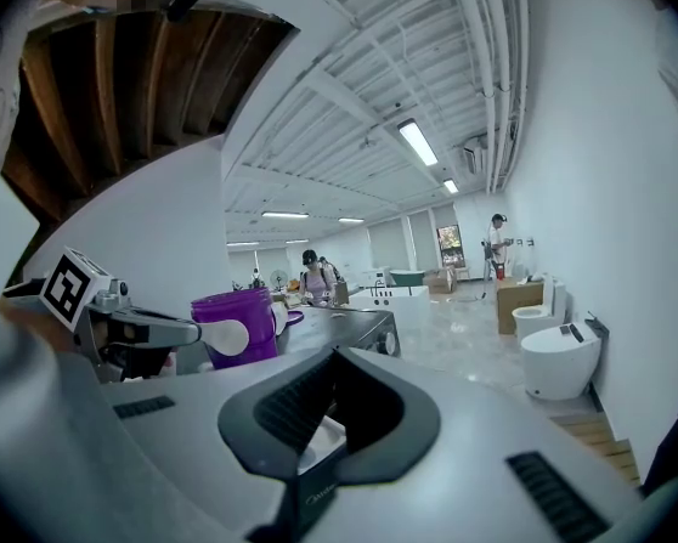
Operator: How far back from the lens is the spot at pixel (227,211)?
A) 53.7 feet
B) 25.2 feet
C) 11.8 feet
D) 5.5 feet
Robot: C
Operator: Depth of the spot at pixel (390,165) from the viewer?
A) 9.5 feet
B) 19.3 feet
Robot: A
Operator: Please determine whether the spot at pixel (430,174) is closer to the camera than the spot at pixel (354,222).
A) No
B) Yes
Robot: B
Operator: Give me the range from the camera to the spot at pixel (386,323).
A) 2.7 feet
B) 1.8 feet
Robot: B
